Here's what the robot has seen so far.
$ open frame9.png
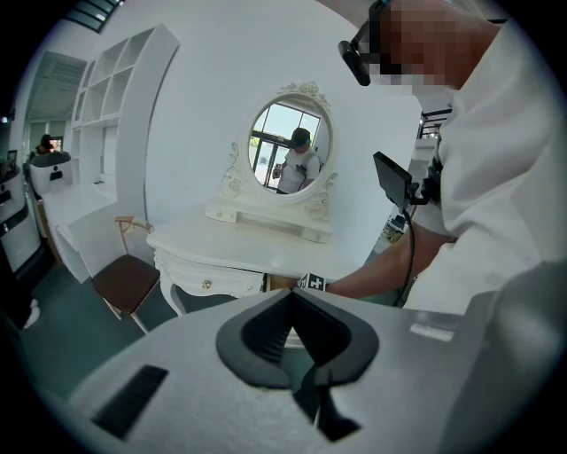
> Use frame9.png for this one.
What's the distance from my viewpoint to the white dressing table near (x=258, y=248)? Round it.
22 inches
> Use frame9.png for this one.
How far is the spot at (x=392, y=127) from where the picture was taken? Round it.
23 inches
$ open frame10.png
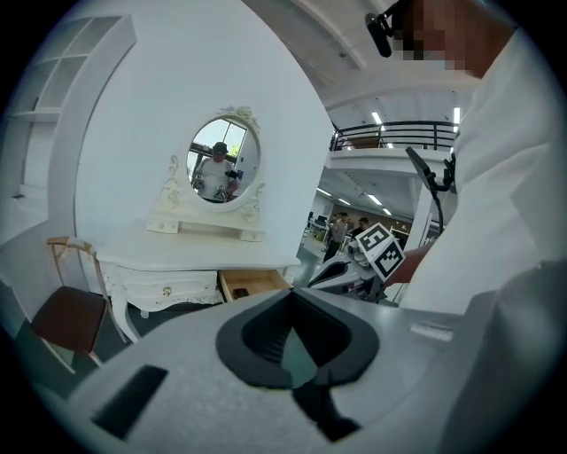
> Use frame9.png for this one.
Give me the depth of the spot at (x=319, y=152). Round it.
27 inches
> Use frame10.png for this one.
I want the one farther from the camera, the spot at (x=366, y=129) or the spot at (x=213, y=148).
The spot at (x=366, y=129)
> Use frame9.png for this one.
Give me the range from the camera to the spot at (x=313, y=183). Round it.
29 inches
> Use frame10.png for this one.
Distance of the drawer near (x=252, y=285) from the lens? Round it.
25 inches
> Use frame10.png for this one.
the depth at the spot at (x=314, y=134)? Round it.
41 inches
